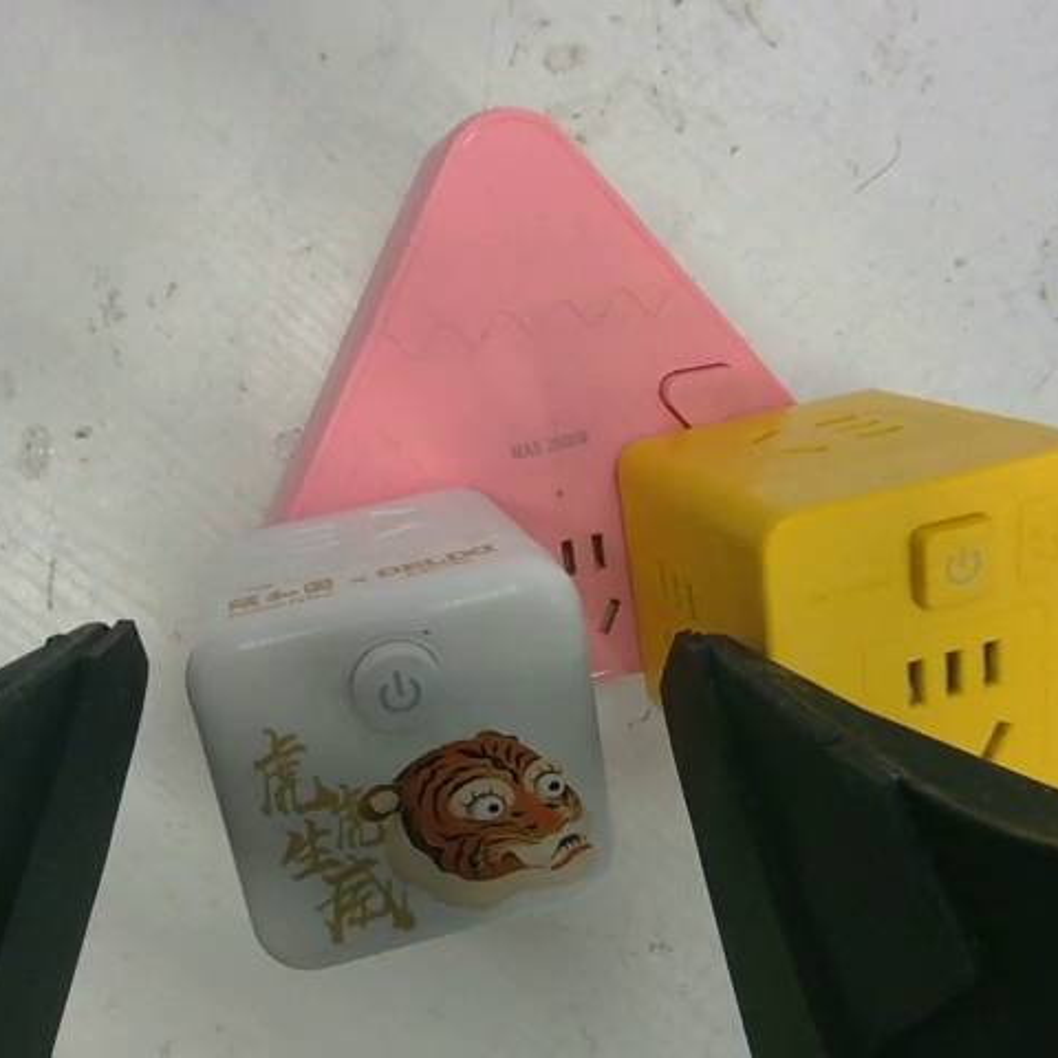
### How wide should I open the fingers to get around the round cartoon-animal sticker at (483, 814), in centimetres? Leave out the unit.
2.8

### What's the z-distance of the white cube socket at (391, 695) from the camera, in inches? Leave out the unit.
5.2

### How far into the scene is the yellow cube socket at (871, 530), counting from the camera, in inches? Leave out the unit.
5.4

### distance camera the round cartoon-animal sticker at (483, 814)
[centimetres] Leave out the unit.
13.8

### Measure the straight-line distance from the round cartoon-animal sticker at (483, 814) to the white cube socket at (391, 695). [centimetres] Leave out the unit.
2.4

